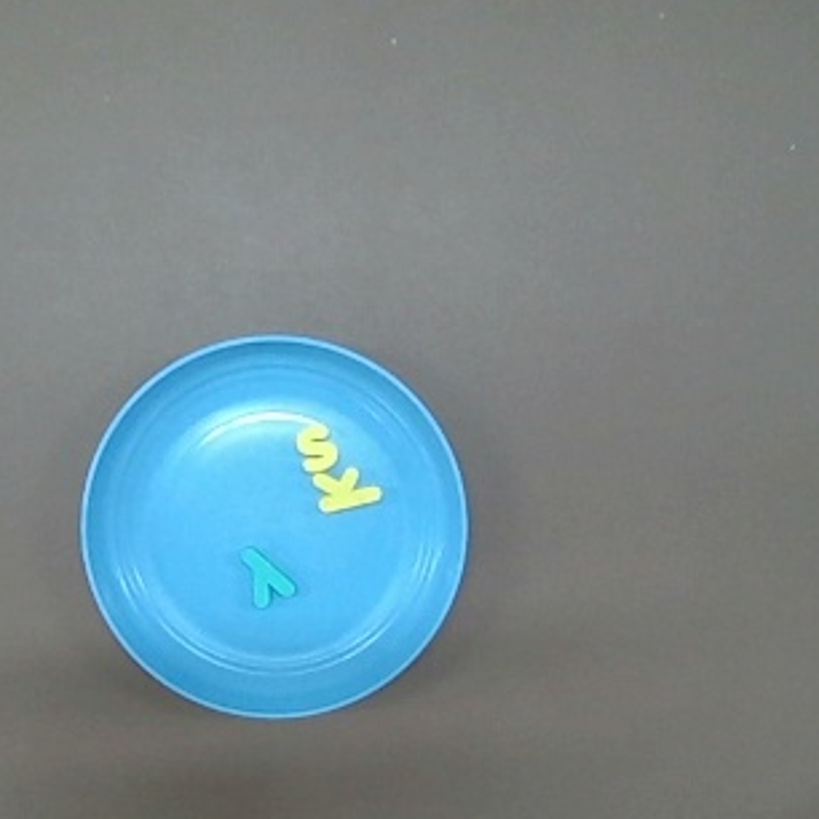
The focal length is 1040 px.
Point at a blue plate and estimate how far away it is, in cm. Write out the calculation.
Location: (274, 512)
Endpoints: (81, 527), (467, 527)
Apparent span = 467 - 81 = 386 px
Actual span ≈ 19.6 cm
Depth = focal length * actual span / apparent span = 1040 * 19.6 / 386 = 52.8 cm
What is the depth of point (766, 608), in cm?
55.8
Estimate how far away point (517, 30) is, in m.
0.524
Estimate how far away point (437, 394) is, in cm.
54.5
